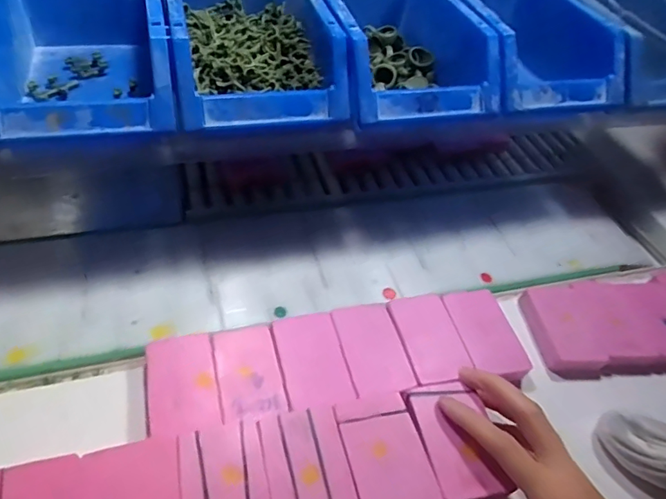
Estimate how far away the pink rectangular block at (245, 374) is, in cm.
33.7
